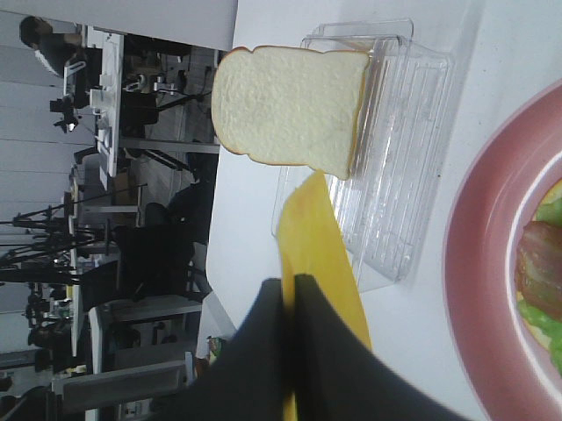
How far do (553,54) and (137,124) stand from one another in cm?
279.2

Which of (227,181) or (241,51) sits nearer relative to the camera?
(241,51)

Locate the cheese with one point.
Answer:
(313, 255)

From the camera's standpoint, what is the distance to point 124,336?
3.08 m

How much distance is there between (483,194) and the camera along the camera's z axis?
0.826 feet

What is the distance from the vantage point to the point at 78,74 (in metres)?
2.37

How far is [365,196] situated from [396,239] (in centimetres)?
5.0

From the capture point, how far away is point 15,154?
3.32 meters

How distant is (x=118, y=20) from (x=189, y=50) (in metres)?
2.58

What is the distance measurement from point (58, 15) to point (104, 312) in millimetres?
2170

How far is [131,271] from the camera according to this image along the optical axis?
93.50 inches

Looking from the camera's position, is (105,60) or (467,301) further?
(105,60)

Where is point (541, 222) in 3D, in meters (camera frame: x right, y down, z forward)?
(0.123, 0.014, 0.210)

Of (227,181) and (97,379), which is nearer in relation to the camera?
(227,181)

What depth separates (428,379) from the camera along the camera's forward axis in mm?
313

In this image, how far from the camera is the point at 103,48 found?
237.4 centimetres

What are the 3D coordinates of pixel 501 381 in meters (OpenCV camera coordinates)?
(0.117, 0.100, 0.235)

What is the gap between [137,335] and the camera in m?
3.14
